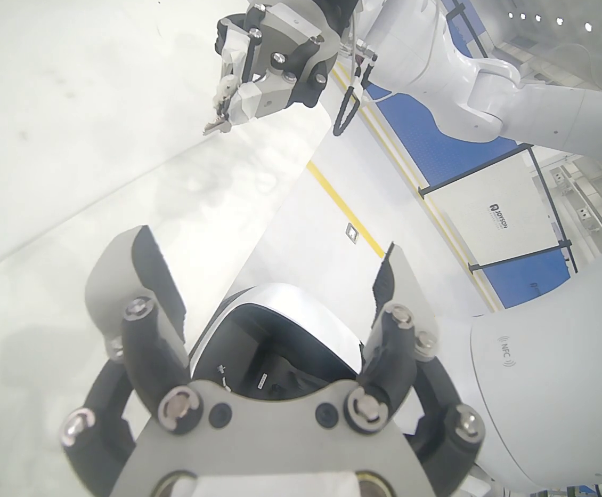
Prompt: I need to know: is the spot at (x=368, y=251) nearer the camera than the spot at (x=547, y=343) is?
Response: No.

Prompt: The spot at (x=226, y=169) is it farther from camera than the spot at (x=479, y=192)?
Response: No.

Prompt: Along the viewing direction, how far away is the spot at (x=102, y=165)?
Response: The camera is 0.227m from the spot at (x=102, y=165).

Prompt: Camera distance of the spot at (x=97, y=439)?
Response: It's roughly 0.069m from the lens.

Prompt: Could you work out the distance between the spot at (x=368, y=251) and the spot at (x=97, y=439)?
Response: Somewhere around 2.007m.

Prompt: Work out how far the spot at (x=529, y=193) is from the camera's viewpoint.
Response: That's 3.157m.

